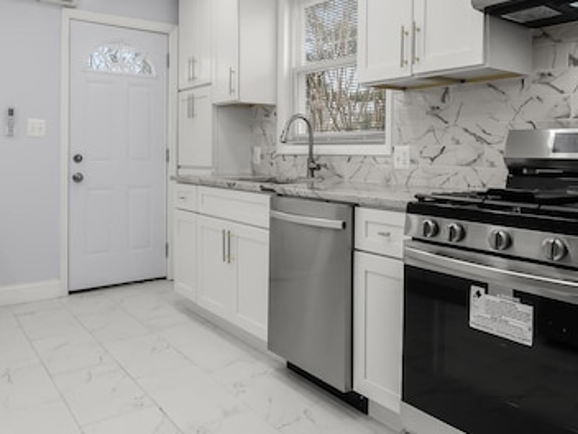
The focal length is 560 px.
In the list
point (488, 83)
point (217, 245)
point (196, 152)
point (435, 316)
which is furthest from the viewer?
point (196, 152)

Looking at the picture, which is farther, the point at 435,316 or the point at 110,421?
the point at 110,421

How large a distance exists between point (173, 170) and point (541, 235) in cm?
378

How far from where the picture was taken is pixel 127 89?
4.63 m

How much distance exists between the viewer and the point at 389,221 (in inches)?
85.6

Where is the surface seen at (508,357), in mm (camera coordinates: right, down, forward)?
(623, 394, 1596)

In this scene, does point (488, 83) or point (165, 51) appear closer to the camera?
point (488, 83)

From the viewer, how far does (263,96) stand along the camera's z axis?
3.94m

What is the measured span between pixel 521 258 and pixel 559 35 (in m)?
1.17

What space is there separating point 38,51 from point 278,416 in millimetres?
3225

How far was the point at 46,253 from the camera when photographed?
14.6ft

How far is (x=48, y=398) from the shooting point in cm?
273

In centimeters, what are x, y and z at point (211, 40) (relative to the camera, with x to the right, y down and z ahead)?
(-57, -132, 414)

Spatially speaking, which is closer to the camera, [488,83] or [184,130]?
[488,83]

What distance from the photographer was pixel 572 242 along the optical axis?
1.40 metres

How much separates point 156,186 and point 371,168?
2259mm

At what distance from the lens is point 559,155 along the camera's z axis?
2057 mm

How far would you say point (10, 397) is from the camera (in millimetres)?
2757

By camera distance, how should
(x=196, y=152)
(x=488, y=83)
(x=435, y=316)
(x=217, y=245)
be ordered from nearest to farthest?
(x=435, y=316) → (x=488, y=83) → (x=217, y=245) → (x=196, y=152)

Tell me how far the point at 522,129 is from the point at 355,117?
1.30 metres

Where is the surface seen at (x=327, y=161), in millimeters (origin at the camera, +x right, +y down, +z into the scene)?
(252, -357, 3582)

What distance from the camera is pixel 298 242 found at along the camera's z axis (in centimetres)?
265

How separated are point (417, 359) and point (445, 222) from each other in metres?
0.48
